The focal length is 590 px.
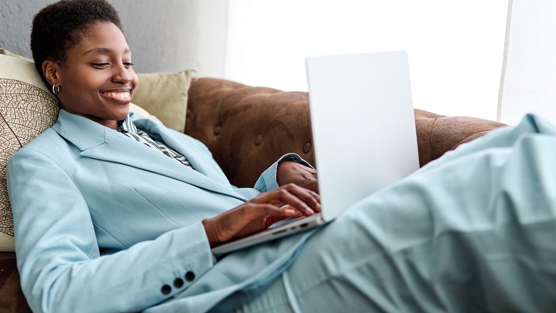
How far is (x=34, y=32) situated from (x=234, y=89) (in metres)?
0.69

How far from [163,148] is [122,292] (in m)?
0.58

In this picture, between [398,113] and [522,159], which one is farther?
[398,113]

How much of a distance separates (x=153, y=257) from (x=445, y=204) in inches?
19.3

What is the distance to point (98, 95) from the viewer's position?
136 cm

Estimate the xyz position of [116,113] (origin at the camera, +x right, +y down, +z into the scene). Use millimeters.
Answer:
(-383, -102, 1386)

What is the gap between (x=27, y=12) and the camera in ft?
6.82

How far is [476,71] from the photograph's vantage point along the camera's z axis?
1.82 metres

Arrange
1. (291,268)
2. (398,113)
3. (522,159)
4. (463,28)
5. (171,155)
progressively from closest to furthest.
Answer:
(522,159), (291,268), (398,113), (171,155), (463,28)

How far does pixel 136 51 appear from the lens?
96.2 inches

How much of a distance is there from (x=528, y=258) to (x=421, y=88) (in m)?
1.36

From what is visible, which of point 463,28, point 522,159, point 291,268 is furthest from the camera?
point 463,28

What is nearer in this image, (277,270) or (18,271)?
(277,270)

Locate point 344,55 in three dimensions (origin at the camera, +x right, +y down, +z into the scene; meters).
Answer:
(0.10, -0.16, 0.91)

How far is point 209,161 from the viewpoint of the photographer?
1.59 m

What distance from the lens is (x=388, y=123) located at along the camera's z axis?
1.02 meters

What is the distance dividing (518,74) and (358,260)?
113cm

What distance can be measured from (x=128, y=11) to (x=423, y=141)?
4.92 feet

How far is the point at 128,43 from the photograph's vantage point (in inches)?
95.8

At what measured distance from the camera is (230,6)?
2.76 meters

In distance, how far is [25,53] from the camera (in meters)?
2.11

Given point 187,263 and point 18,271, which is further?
point 18,271

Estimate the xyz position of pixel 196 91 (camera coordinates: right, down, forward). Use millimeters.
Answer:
(-277, -221, 2000)
